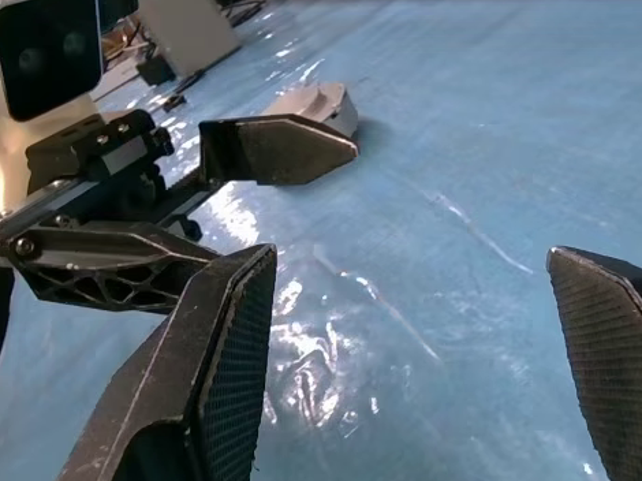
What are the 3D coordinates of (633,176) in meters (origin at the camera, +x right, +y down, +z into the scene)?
(0.142, -0.029, 0.236)

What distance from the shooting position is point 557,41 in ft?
1.21

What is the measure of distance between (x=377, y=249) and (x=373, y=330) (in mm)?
56

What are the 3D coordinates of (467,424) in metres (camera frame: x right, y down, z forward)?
(0.052, 0.064, 0.189)

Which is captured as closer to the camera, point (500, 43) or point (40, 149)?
point (40, 149)

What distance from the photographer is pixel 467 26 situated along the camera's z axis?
472 mm

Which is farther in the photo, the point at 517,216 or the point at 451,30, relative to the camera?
the point at 451,30

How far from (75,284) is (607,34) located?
352mm

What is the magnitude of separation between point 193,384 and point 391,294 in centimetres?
19.7

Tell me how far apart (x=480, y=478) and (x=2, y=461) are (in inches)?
11.24

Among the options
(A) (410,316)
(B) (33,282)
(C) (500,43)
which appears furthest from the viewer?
(C) (500,43)

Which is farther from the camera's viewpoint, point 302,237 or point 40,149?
point 302,237

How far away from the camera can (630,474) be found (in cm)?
7.3

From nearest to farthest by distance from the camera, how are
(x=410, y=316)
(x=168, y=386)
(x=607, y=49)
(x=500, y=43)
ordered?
(x=168, y=386)
(x=410, y=316)
(x=607, y=49)
(x=500, y=43)

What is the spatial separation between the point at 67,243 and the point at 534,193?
0.21 m

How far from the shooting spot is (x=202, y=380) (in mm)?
68

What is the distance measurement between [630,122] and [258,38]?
26.85 inches

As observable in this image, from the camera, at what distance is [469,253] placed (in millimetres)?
251

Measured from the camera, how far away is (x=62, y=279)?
0.16m

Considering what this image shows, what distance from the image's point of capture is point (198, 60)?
835 millimetres

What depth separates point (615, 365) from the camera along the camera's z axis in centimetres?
7.8

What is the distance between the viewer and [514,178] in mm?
277

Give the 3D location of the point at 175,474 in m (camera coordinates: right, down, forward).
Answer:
(-0.017, 0.027, 0.065)
